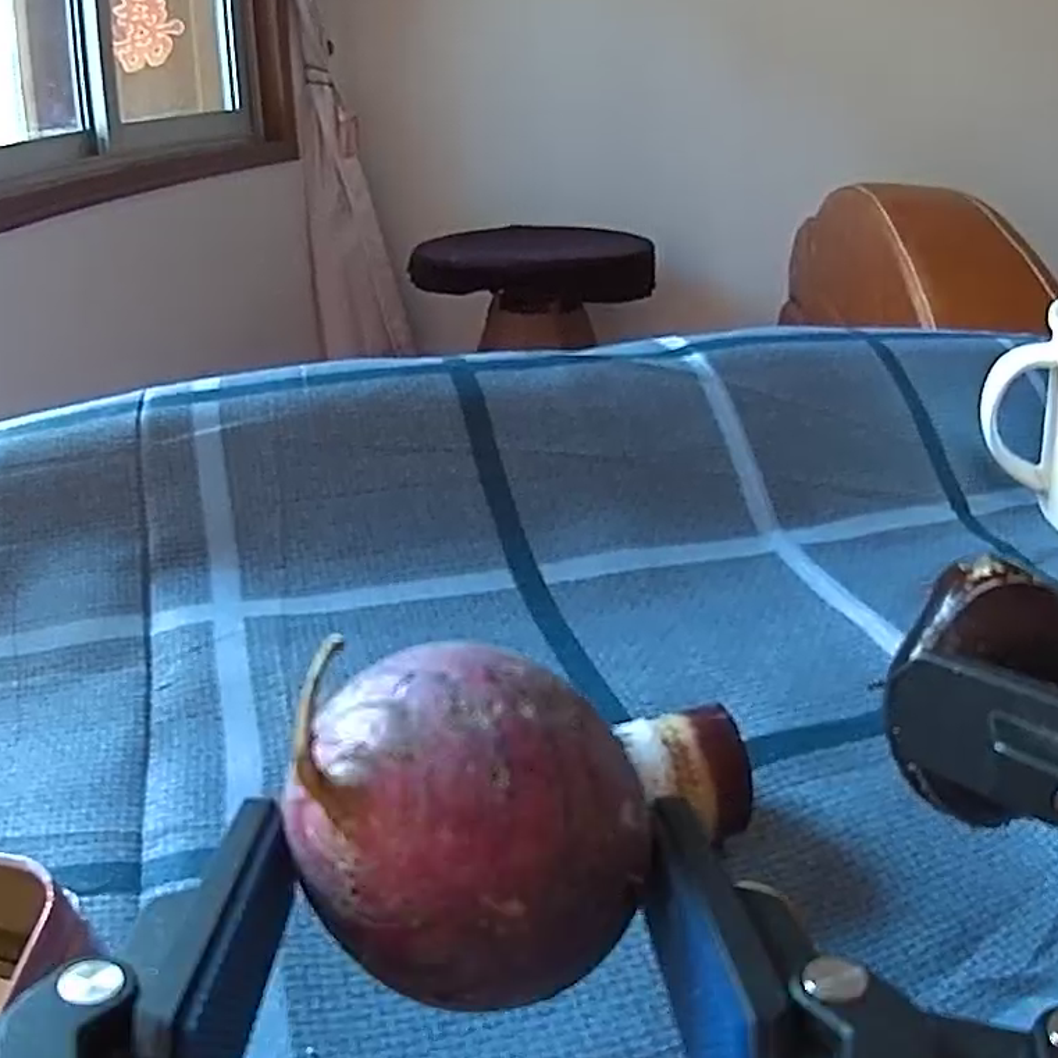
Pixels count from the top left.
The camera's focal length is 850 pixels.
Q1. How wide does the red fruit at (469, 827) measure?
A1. Around 46 millimeters, I'd say.

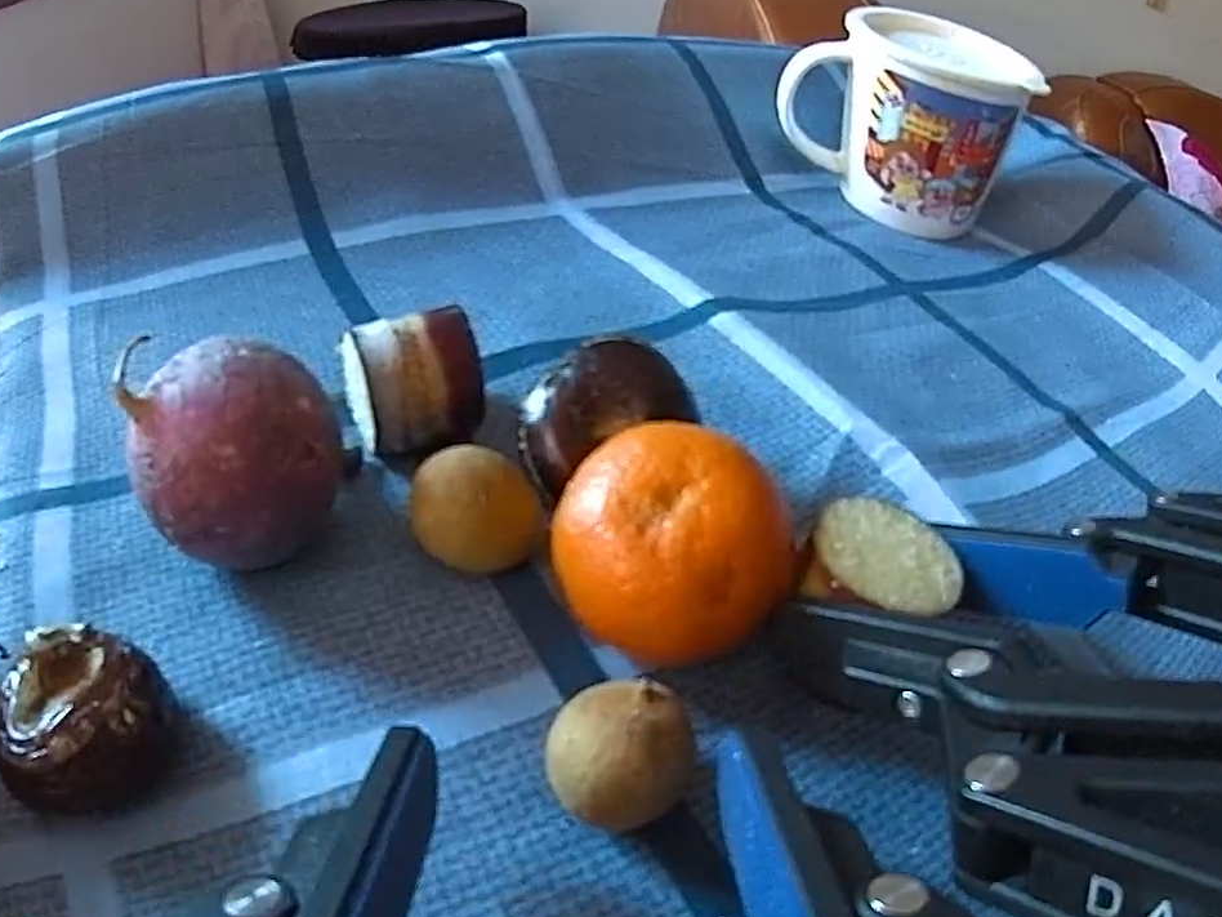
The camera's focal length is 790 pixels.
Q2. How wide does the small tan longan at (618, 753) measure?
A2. Around 26 millimeters, I'd say.

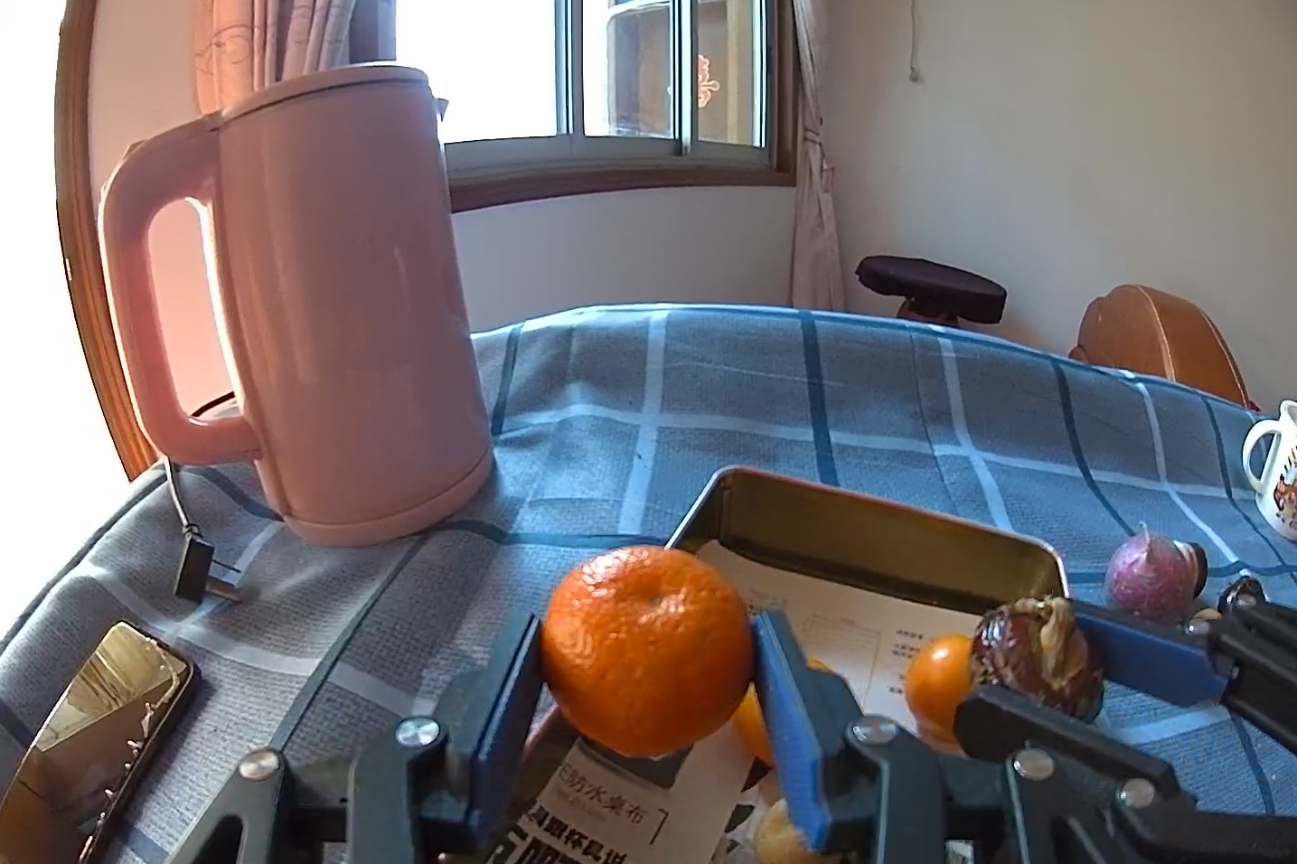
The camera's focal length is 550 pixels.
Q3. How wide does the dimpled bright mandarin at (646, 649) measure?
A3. Around 43 millimeters, I'd say.

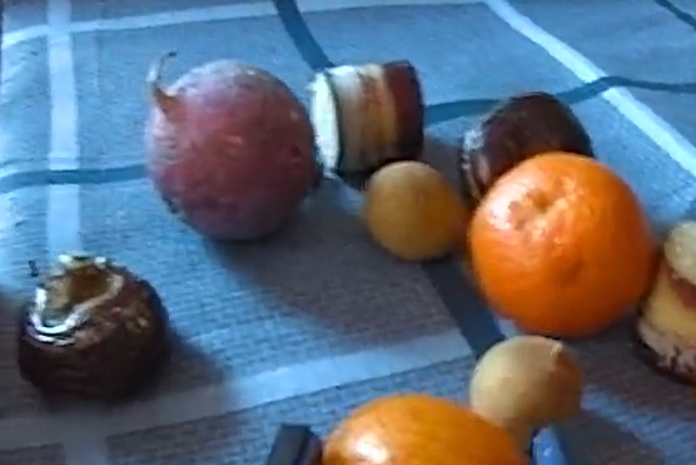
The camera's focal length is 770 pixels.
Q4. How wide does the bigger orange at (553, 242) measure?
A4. Around 46 millimeters, I'd say.

